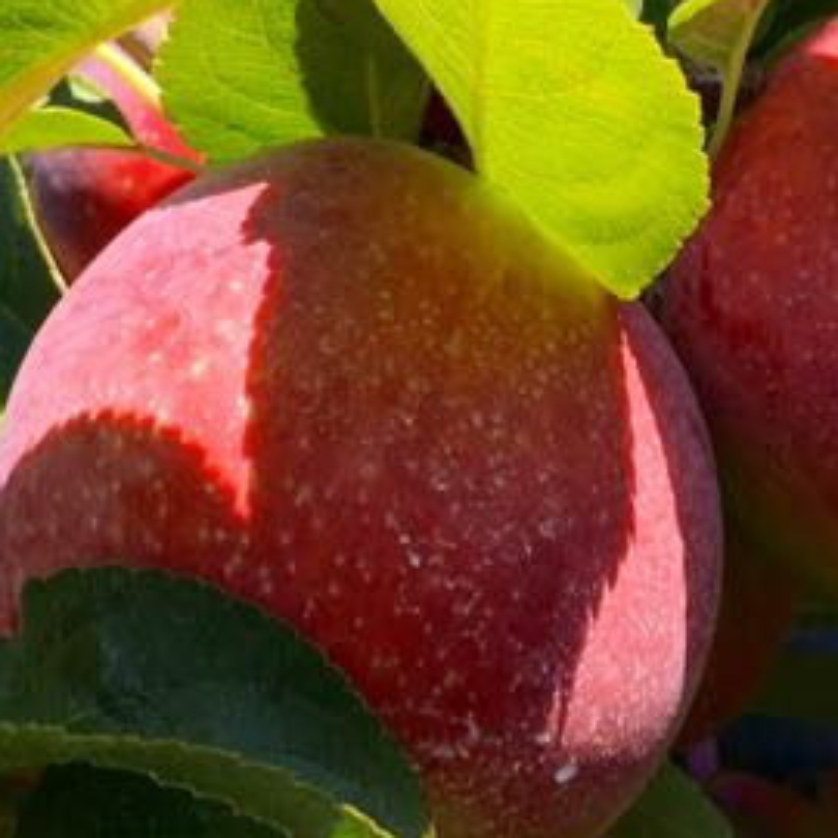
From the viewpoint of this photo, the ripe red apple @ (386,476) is 32.9 cm away.
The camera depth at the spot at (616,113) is 33.6 cm.
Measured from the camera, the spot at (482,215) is 35.8 cm away.
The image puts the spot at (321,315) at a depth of 33.9 cm.
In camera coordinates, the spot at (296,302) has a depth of 34.0 cm.
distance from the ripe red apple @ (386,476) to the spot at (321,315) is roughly 1.9 cm
